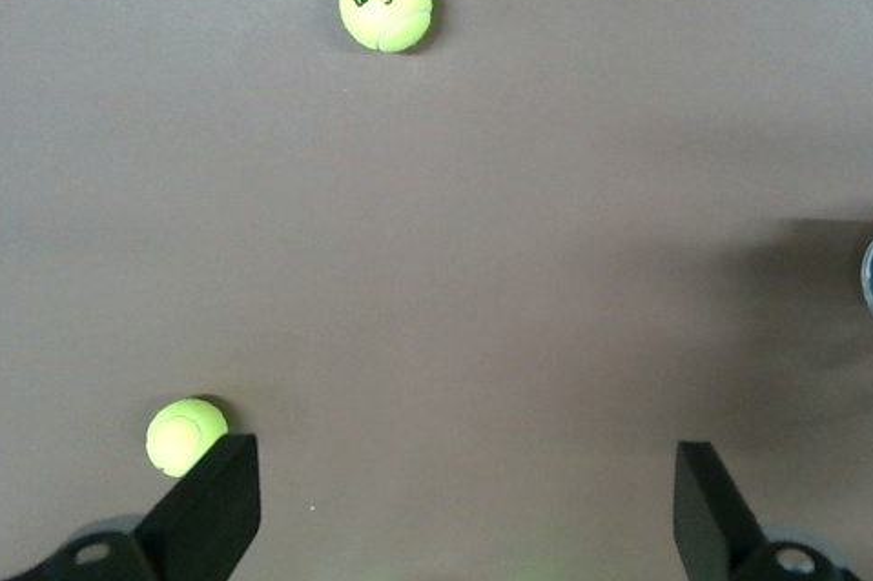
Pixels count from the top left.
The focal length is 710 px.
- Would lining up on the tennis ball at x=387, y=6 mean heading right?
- Nope.
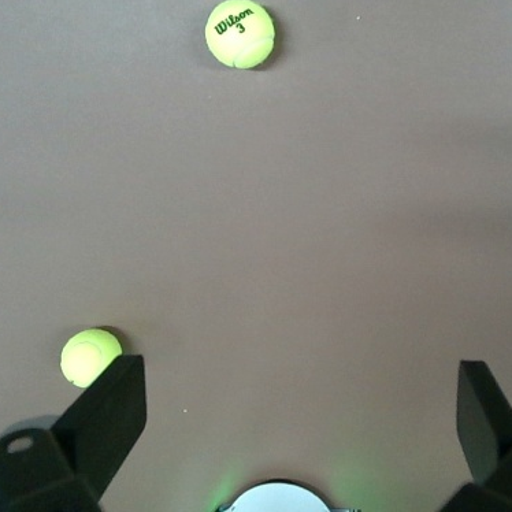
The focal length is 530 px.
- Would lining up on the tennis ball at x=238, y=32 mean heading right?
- Nope.
